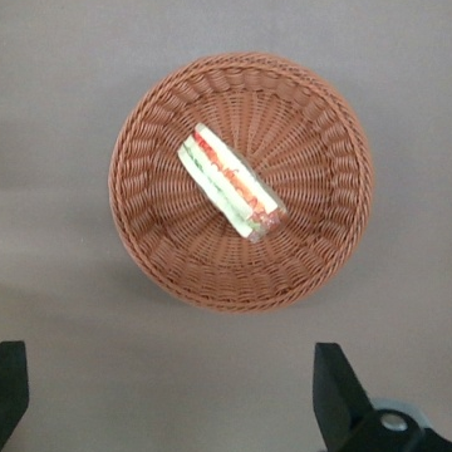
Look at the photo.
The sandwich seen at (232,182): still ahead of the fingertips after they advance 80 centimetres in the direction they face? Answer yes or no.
no

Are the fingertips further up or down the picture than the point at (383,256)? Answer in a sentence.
The fingertips are further down in the picture.

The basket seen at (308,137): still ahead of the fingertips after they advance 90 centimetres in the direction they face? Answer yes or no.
no

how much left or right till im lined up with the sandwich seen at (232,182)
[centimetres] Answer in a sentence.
In the left-right direction, the sandwich seen at (232,182) is displaced from the claw by 3.7 centimetres right.

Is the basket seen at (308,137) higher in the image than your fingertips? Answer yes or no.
Yes.

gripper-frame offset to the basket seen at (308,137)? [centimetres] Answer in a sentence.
The hand-frame displacement from the fingertips to the basket seen at (308,137) is 12.9 centimetres right, 4.9 centimetres up and 42.2 centimetres forward.

